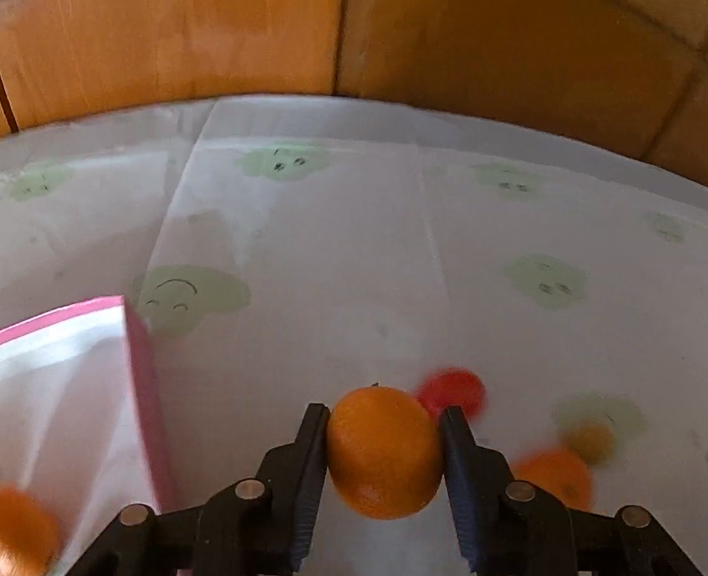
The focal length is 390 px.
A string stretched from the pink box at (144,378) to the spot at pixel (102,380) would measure 3.4 centimetres.
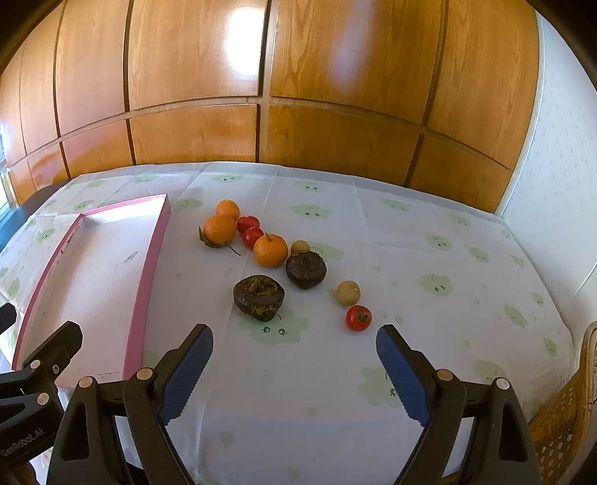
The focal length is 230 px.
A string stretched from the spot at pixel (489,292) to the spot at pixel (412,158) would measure 37.8 centimetres.
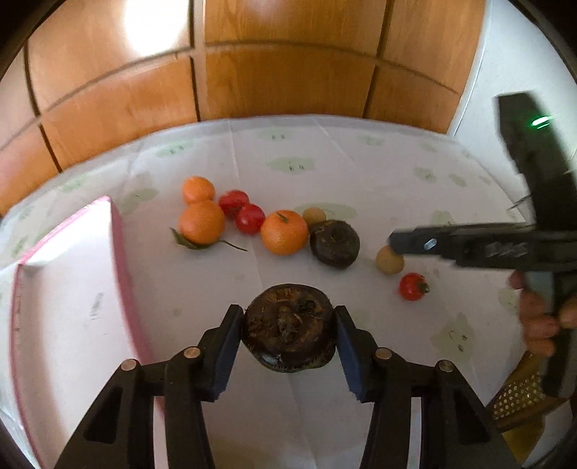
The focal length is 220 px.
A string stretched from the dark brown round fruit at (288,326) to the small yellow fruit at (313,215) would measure 12.9 centimetres.
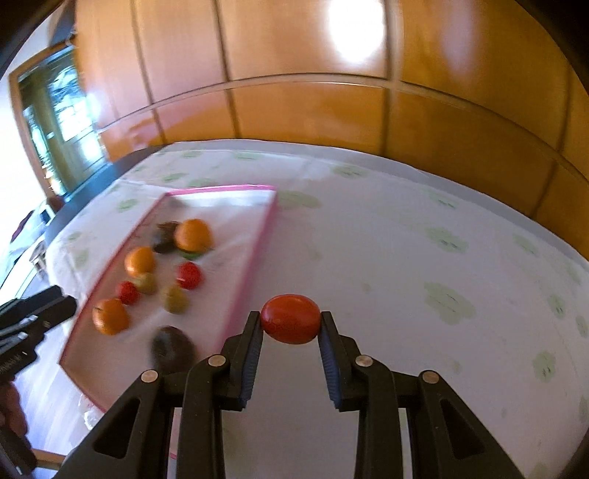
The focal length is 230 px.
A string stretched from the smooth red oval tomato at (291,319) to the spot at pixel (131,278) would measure 24.1 centimetres.
